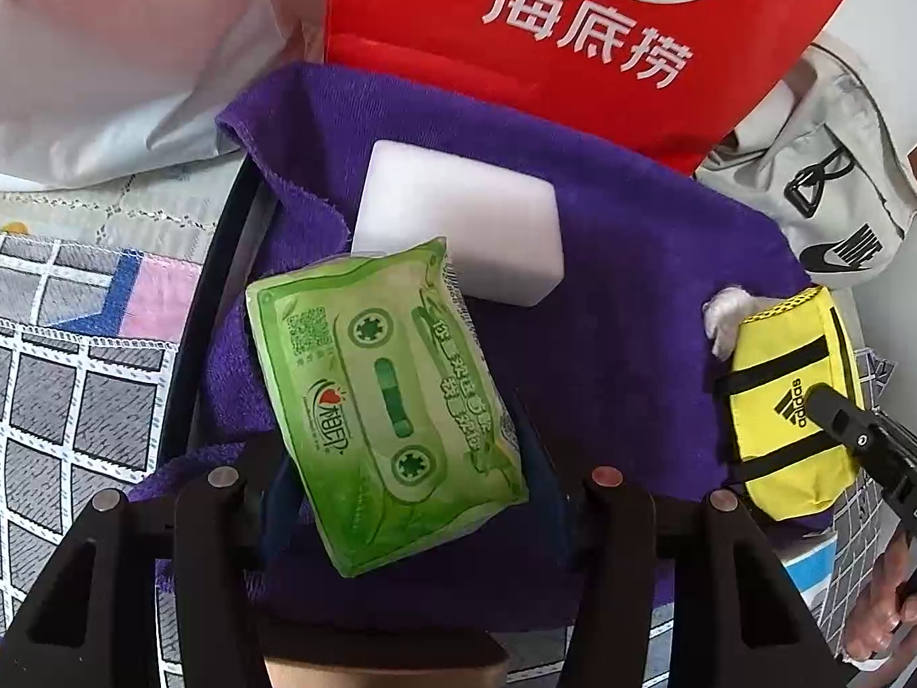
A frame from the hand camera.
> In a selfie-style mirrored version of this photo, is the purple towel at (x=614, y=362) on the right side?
No
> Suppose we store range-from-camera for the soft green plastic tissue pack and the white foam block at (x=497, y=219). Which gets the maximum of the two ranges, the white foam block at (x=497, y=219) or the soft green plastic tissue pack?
The white foam block
